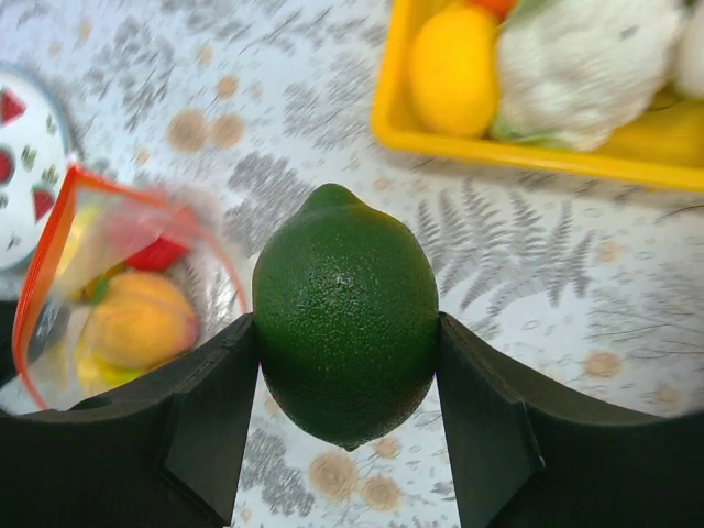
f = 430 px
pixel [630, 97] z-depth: 9.3 inches
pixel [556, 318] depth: 12.4 inches
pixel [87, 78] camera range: 16.3 inches
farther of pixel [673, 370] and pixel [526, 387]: pixel [673, 370]
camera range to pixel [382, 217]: 5.5 inches
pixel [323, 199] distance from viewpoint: 5.9 inches
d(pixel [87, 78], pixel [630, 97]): 18.0 inches
